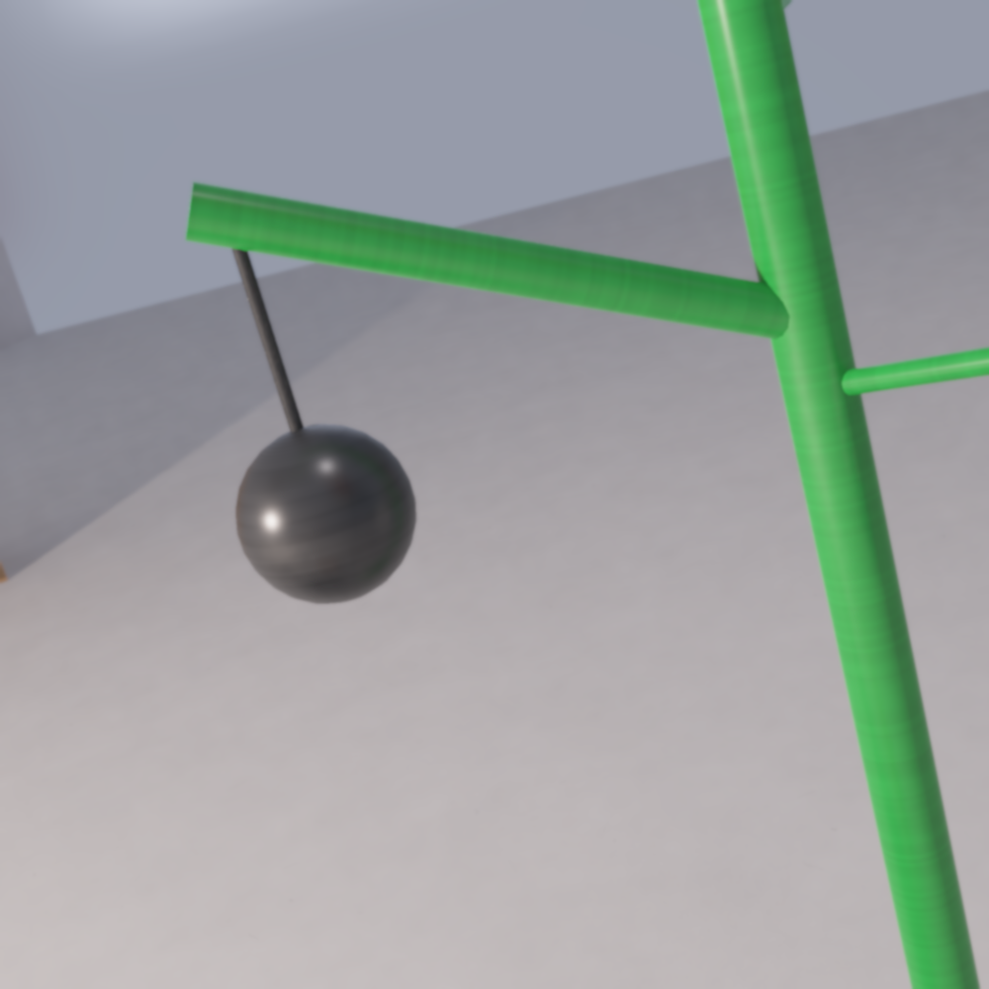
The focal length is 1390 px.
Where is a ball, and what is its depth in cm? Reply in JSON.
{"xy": [325, 513], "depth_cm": 31.0}
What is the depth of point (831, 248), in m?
0.338
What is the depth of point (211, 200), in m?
0.305
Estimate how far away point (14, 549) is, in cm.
184.3
